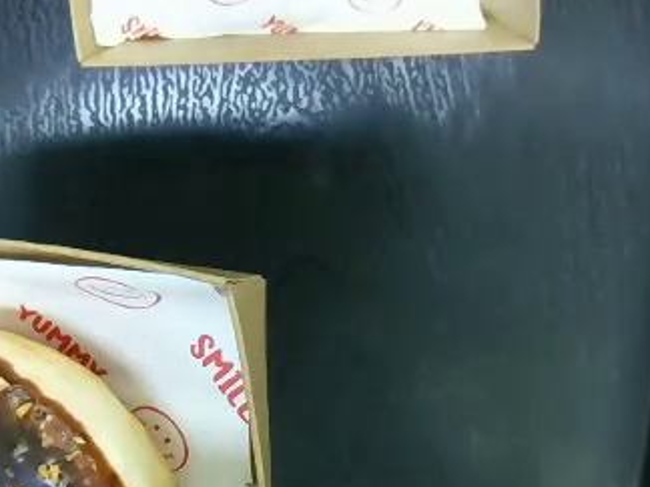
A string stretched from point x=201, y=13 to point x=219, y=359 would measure 11.8 cm.
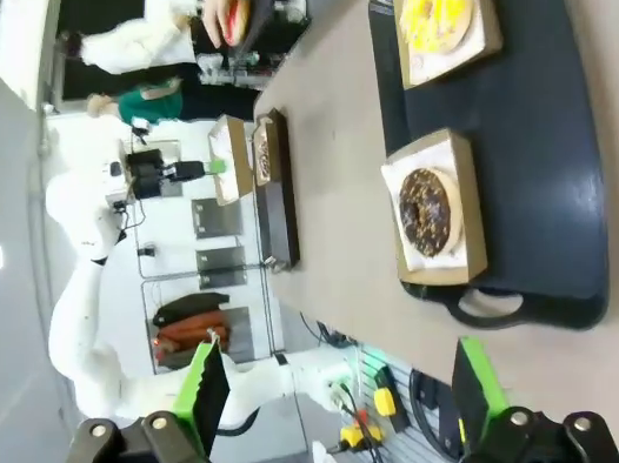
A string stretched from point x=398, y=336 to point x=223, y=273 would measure 402.8 cm.
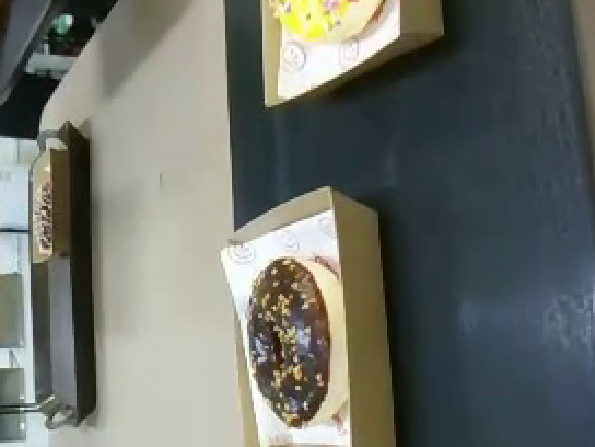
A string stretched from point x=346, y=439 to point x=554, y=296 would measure 13.5 cm.
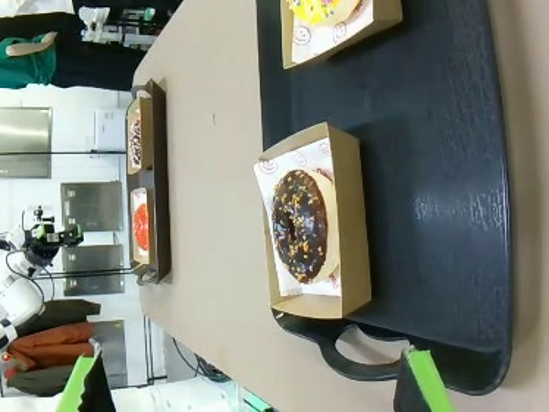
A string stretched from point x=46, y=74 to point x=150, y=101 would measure 212.1 cm.
